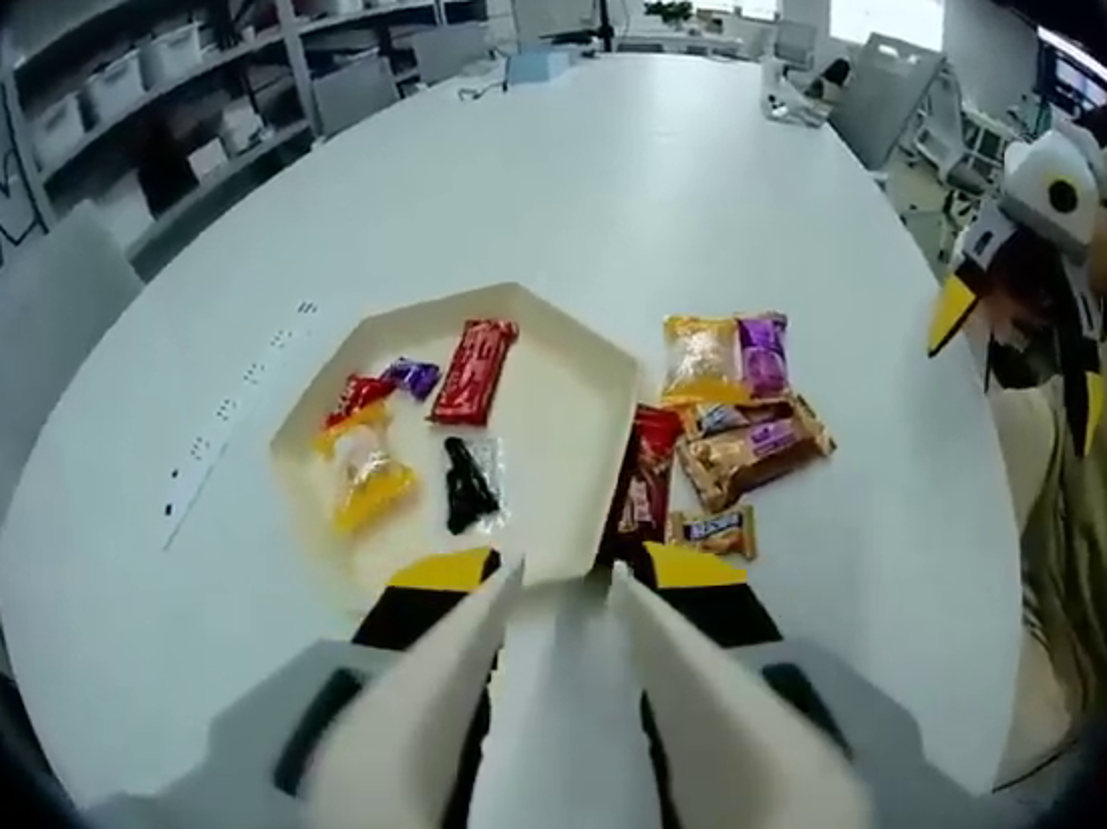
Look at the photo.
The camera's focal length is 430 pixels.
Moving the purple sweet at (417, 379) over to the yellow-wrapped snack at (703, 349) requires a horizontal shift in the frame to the right.
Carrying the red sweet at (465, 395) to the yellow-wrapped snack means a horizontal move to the right in the frame.
